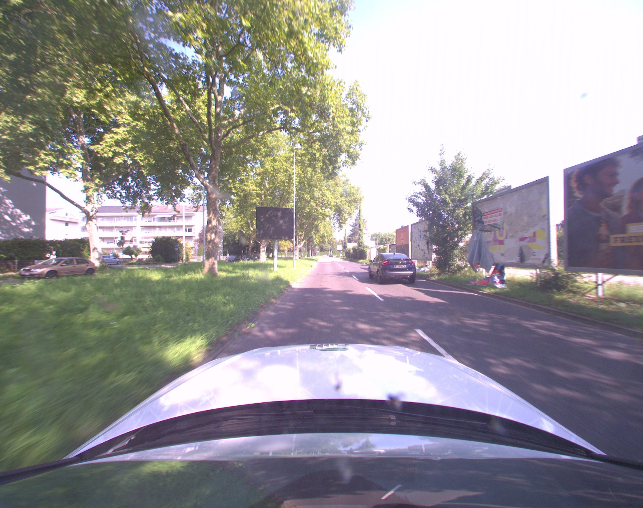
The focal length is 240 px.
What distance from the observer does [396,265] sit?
34.9ft

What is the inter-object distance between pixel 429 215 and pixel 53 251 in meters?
32.6

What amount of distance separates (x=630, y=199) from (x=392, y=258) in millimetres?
6913

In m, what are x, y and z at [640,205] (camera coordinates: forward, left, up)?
(5.01, -6.55, 0.97)

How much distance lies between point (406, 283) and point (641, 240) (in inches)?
286

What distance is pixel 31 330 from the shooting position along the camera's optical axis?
3.50m

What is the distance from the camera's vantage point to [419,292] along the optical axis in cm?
861

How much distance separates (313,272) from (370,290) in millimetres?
9853

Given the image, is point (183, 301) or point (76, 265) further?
point (76, 265)

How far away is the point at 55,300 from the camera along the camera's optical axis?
561 centimetres

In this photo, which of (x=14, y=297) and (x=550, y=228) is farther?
(x=550, y=228)

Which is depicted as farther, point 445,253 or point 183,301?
point 445,253

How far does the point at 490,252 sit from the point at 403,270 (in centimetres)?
342

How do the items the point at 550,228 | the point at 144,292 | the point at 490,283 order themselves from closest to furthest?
the point at 144,292
the point at 550,228
the point at 490,283

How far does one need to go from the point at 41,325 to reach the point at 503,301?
9.97m

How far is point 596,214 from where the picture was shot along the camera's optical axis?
5.82 metres

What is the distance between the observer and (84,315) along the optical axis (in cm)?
465

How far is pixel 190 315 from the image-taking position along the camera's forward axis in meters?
4.52

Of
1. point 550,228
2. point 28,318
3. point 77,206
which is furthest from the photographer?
point 77,206

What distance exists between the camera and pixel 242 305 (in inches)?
229

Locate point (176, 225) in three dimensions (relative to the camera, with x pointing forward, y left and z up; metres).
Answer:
(62.69, 38.91, 7.10)

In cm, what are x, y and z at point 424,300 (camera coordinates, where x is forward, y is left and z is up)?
(725, -296, -142)

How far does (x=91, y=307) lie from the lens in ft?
16.6
